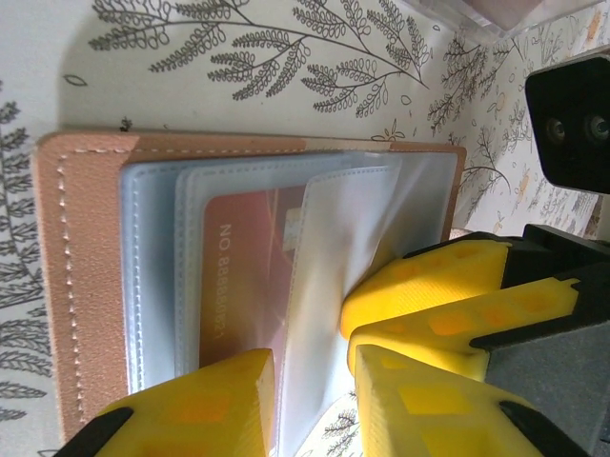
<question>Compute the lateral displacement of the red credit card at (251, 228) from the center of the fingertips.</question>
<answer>Something like 1.5cm to the left.</answer>
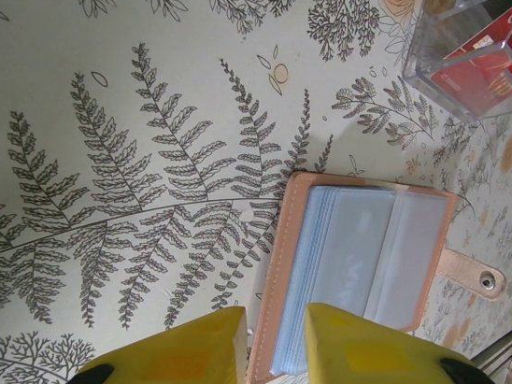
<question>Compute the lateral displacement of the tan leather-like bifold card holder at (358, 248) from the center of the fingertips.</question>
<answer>Something like 4.4cm to the right.</answer>
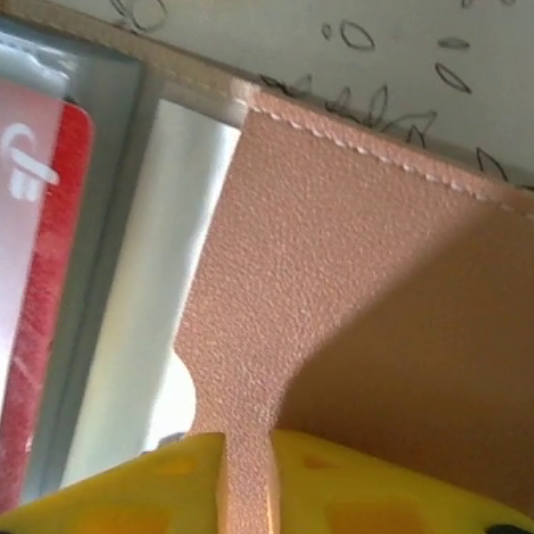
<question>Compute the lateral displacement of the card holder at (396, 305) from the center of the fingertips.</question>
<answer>Something like 2.1cm to the right.</answer>
